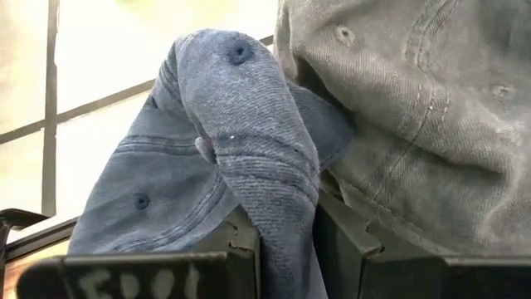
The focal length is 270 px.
<question>Is the gripper currently to the right of the bunched blue fabric at (265,166), so that it must move left? (Y/N)</question>
<answer>Y</answer>
<question>Let me know the depth of the bunched blue fabric at (265,166).</question>
<answer>About 8.1 cm from the camera.</answer>
